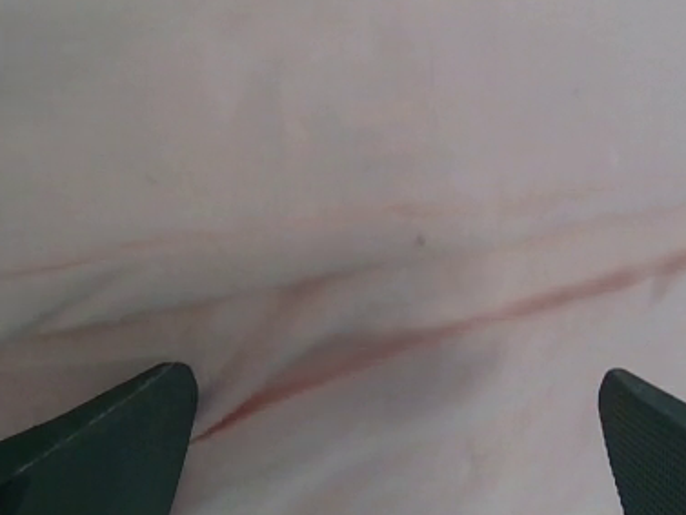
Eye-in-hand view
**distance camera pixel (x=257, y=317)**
about 0.158 m

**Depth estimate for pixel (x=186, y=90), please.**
about 0.144 m

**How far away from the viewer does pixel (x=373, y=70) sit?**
about 0.158 m

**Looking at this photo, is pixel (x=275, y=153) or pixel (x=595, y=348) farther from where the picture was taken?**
pixel (x=595, y=348)

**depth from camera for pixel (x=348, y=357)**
about 0.168 m

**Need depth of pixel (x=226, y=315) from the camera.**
about 0.155 m

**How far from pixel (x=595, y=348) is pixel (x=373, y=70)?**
about 0.104 m

